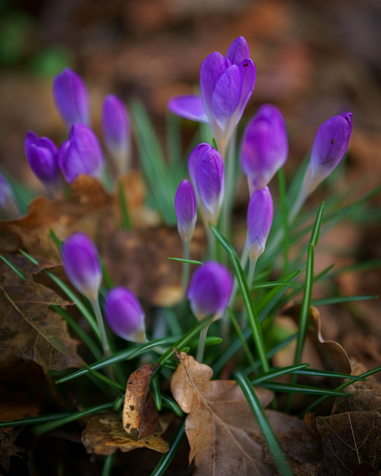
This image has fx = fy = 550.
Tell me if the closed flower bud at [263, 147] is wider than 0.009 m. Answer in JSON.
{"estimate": true}
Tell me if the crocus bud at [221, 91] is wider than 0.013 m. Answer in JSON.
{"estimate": true}
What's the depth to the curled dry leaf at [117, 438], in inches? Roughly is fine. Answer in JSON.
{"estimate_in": 10}
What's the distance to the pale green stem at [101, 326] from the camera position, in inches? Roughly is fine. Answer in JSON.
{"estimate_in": 10}
